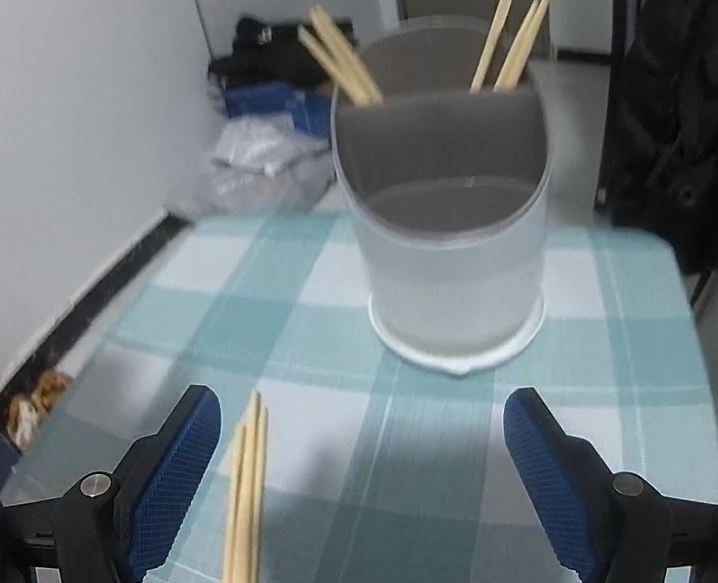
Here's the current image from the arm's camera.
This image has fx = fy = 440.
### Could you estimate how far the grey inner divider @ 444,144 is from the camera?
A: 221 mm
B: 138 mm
A

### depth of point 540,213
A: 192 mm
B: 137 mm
A

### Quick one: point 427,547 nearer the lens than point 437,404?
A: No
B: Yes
B

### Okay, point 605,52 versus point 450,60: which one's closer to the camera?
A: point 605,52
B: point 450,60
B

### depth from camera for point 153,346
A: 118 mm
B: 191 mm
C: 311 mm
C

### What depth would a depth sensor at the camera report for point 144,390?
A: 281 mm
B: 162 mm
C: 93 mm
A

